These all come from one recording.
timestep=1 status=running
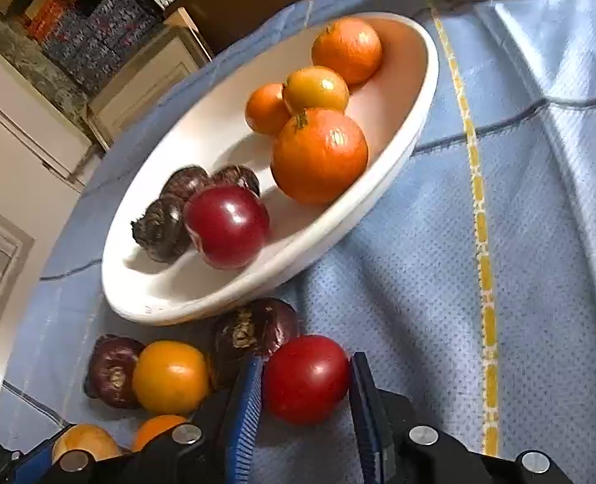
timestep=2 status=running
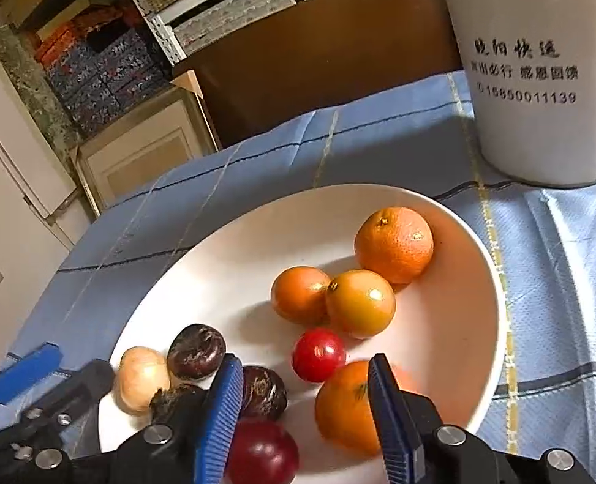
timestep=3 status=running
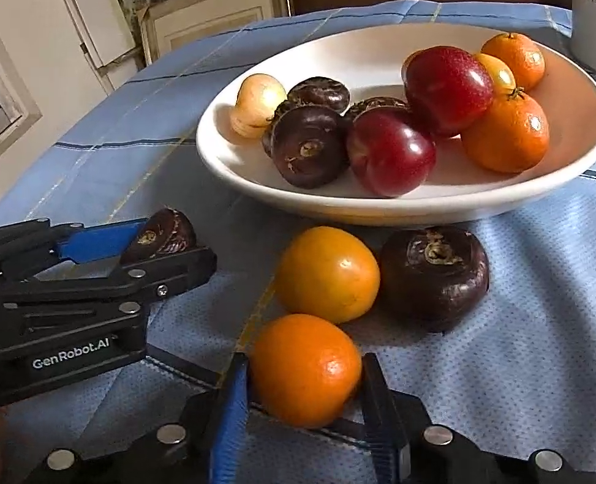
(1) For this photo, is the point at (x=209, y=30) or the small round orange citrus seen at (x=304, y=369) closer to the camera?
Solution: small round orange citrus seen at (x=304, y=369)
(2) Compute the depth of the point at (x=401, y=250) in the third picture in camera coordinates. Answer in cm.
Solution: 13.7
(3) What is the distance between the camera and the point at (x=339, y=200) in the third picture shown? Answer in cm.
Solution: 13.6
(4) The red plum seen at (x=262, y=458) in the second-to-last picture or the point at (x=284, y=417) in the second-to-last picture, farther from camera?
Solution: point at (x=284, y=417) in the second-to-last picture
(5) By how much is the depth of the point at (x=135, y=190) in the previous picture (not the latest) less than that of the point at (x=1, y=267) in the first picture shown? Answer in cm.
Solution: 46.0
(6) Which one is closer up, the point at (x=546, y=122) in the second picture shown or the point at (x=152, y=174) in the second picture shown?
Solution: point at (x=546, y=122) in the second picture shown
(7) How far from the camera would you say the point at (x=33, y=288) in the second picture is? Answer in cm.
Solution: 113.5
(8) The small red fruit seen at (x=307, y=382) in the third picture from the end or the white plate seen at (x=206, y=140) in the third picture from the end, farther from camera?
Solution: white plate
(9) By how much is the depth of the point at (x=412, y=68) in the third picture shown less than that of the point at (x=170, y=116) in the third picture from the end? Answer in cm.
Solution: 36.9
